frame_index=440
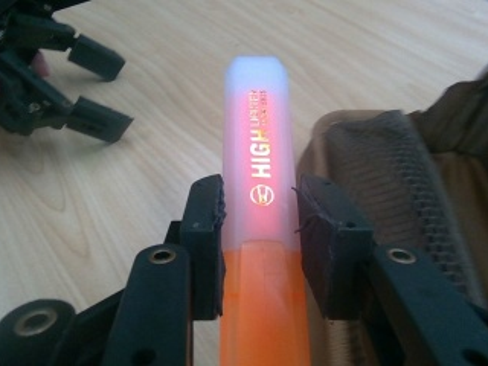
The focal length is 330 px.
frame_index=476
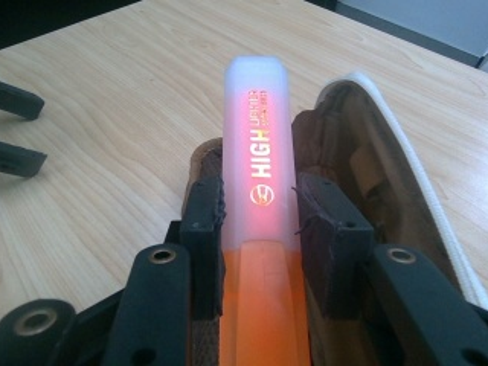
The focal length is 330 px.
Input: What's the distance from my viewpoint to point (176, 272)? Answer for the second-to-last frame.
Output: Close to 64 millimeters.
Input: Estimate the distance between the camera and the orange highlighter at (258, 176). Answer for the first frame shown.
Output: It's roughly 94 millimeters from the lens.
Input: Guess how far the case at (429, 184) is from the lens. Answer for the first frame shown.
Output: Roughly 157 millimeters.
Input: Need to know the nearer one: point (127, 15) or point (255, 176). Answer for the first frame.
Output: Should be point (255, 176).
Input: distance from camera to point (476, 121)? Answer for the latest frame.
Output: That's 337 millimeters.
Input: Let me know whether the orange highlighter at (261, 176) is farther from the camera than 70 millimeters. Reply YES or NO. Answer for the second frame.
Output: YES
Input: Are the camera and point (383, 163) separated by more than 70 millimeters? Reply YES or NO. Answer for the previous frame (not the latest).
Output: YES
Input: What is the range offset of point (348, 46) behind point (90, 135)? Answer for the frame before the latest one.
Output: It's 104 millimeters deeper.
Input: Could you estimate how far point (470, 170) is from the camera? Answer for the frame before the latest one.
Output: 206 millimeters, roughly.
